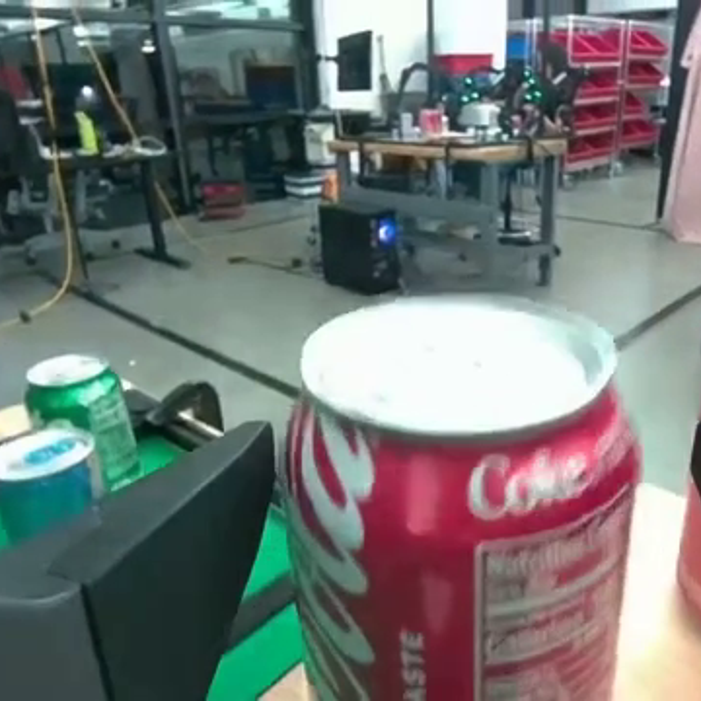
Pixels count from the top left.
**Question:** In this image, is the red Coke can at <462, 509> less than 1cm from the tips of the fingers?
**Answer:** No

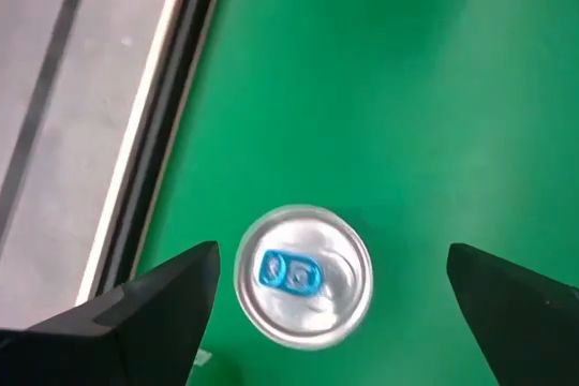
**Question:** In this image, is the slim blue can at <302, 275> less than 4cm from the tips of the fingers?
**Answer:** Yes

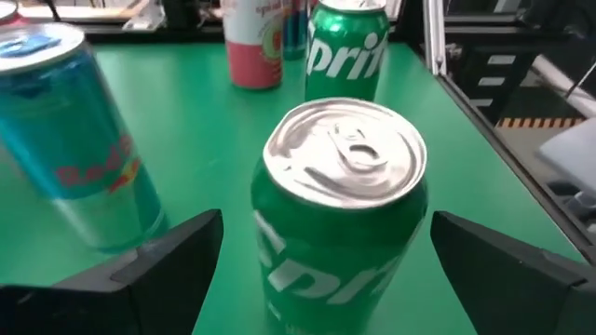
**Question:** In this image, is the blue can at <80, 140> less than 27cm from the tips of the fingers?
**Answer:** Yes

